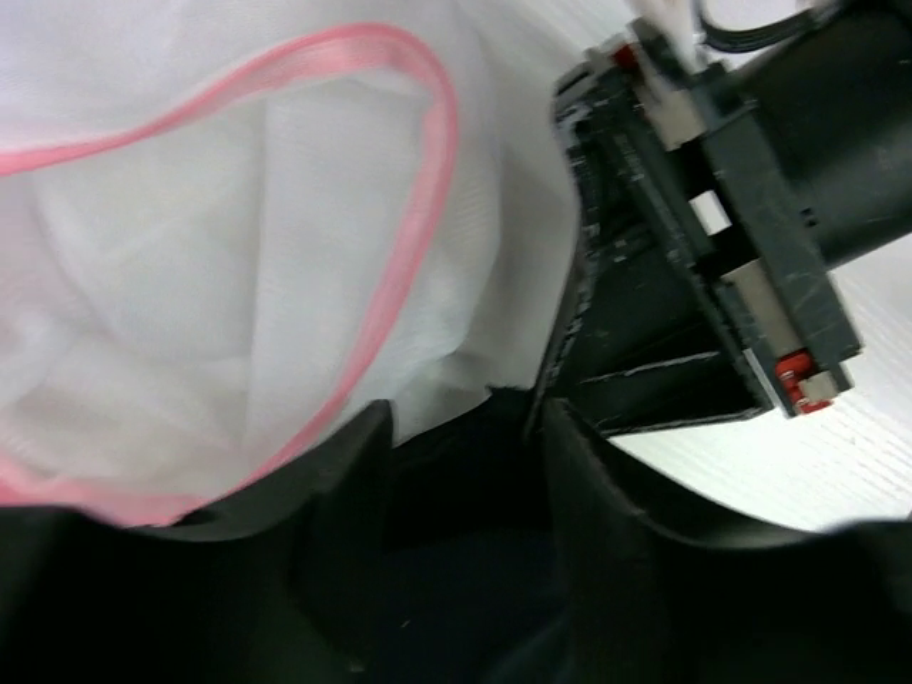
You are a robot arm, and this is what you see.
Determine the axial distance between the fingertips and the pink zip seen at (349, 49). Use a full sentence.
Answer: Ignoring sideways offset, the pink zip seen at (349, 49) is ahead of the fingertips along the approach axis by 125 millimetres.
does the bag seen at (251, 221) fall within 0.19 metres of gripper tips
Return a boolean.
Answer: true
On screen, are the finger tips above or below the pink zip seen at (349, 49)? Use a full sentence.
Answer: In the image, the finger tips are below the pink zip seen at (349, 49).
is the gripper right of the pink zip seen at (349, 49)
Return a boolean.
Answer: true
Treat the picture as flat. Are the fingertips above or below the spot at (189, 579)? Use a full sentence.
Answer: The fingertips appear above the spot at (189, 579) in the picture.
